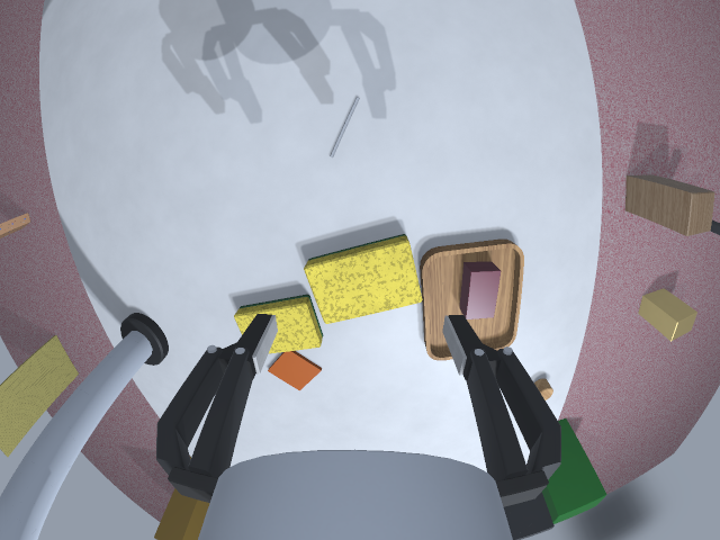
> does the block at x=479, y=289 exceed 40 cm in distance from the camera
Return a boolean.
false
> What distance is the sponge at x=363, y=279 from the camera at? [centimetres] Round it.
31
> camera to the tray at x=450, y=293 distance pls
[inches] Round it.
14
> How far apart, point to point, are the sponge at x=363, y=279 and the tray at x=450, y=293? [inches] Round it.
4
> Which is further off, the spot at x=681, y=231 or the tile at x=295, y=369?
spot at x=681, y=231
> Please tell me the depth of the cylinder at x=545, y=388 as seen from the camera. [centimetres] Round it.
38
